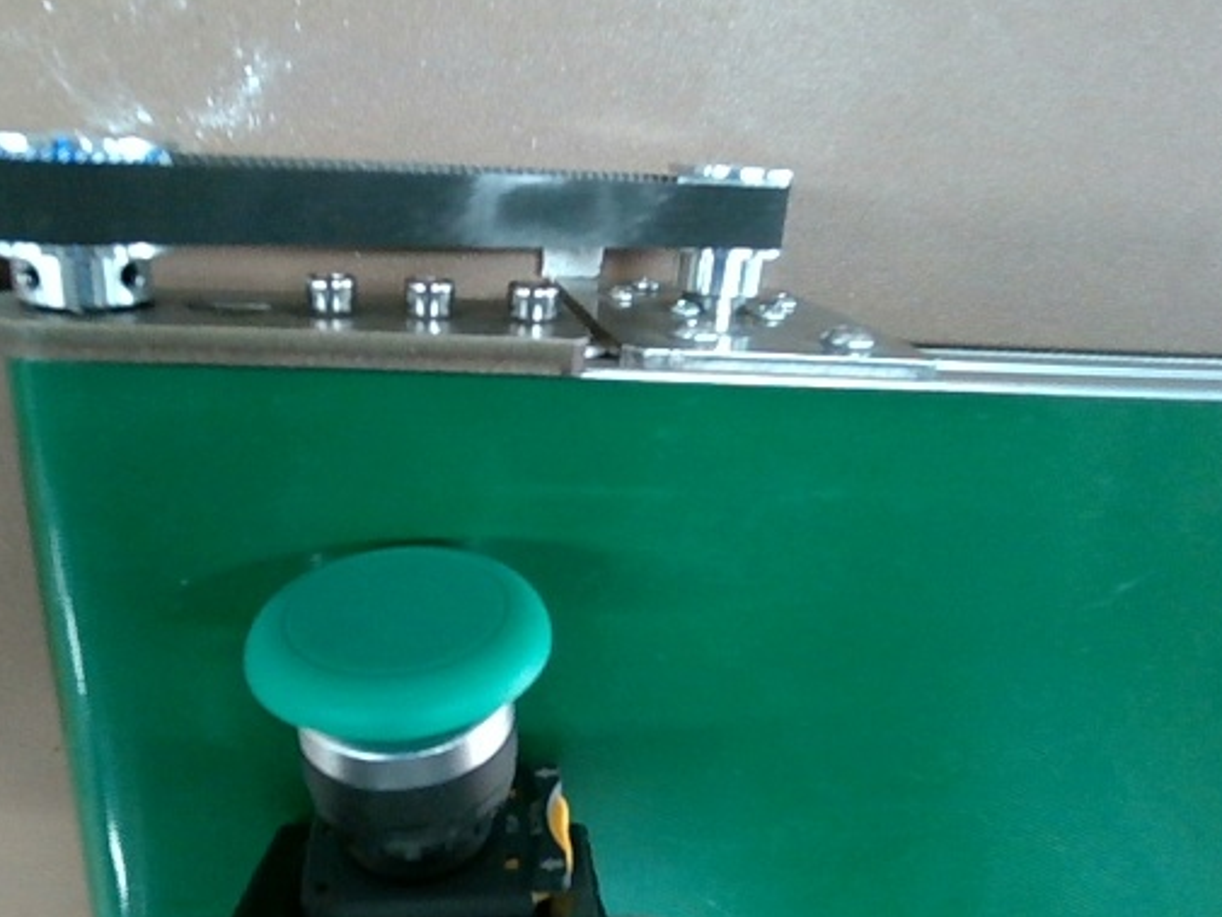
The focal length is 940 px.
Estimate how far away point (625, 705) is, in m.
0.15
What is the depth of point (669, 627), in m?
0.15
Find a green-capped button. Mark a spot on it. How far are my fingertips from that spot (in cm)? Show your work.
Where the fingertips would meet: at (432, 877), depth ≈ 16.4 cm
Green-capped button: at (400, 644), depth ≈ 12.0 cm
Forward = object depth − fingertip depth = 12.0 − 16.4 = -4.4 cm
Right of the fingertips ≈ -0.1 cm
Down from the fingertips ≈ -4.7 cm
Distance = √(forward² + right² + down²) = √((-4.4)² + (-0.1)² + (-4.7)²) = 6.4 cm
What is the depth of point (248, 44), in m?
0.17
